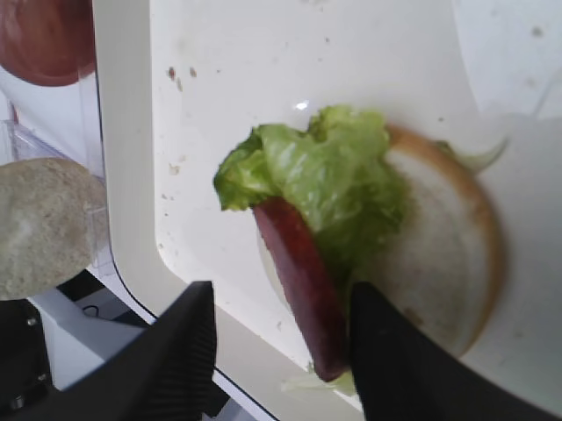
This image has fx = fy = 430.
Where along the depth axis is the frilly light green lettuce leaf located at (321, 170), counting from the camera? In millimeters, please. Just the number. 116
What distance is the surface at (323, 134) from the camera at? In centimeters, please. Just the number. 12.3
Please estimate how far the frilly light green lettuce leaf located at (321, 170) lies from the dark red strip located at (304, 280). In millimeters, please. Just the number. 30
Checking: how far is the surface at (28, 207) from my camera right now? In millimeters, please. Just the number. 244
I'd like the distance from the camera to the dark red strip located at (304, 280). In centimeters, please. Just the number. 11.6
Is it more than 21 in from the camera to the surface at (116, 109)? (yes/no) no
